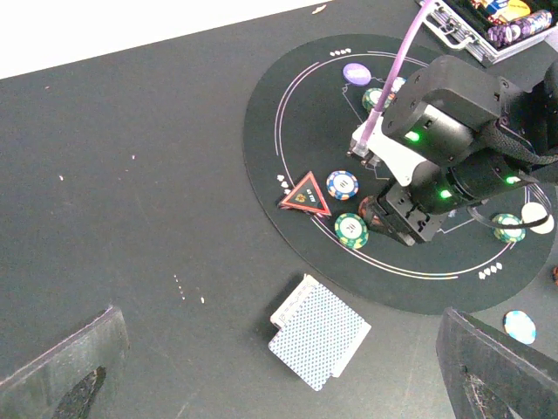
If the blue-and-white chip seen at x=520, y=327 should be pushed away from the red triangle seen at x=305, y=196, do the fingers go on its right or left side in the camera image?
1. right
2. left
2.
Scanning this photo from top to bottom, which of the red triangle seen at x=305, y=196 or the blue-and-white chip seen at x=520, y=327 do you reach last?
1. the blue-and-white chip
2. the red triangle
1.
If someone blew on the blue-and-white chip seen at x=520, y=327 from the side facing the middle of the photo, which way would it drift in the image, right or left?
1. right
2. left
1.
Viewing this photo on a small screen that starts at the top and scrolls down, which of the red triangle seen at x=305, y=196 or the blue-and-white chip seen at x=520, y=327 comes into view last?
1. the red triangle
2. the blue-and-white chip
2.
